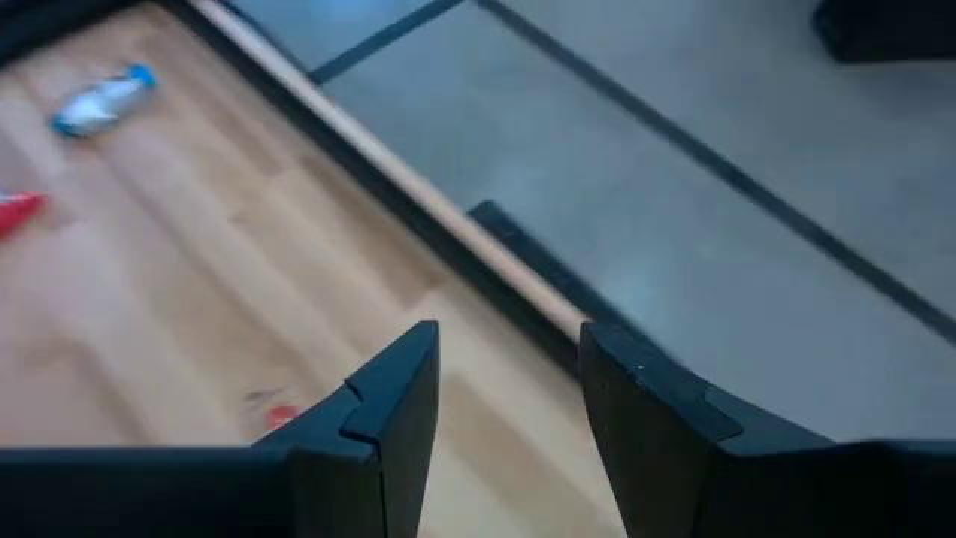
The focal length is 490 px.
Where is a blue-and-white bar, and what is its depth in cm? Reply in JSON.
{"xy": [102, 99], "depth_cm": 42.2}
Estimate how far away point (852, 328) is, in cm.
130.0
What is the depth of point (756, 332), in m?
1.28
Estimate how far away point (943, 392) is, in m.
1.23
